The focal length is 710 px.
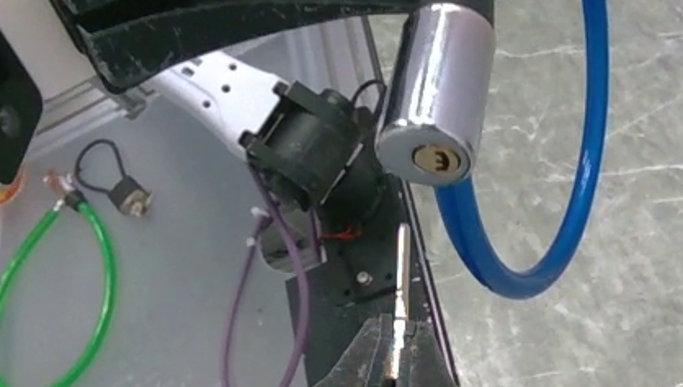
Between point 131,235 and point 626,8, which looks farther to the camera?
point 131,235

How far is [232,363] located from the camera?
2.126 feet

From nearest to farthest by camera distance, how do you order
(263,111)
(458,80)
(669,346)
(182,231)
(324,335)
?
1. (458,80)
2. (669,346)
3. (263,111)
4. (324,335)
5. (182,231)

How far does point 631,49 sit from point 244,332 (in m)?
0.429

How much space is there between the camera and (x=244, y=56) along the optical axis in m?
0.841

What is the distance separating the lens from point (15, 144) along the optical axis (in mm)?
231

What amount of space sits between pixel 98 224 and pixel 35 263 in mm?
103

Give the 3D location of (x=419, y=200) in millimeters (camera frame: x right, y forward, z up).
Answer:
(71, 637, -6)

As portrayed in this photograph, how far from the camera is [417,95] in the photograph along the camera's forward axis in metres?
0.165

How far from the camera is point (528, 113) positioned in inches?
24.61

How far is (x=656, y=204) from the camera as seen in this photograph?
0.529 m

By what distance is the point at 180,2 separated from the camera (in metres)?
0.221

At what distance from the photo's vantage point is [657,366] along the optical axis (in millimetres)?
472

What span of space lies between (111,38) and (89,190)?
673 millimetres

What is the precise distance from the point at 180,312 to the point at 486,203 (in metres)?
0.317

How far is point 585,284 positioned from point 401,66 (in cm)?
40.5

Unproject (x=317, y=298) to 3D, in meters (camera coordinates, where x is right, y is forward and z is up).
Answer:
(-0.020, 0.630, -0.093)

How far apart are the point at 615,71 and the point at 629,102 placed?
0.037m

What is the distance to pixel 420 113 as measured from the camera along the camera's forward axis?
0.162 m

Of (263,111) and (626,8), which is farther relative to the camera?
(626,8)

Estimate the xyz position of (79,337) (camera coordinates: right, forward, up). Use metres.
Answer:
(-0.268, 0.757, -0.150)

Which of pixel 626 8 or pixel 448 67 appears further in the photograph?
pixel 626 8

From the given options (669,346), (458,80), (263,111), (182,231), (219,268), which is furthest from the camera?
(182,231)
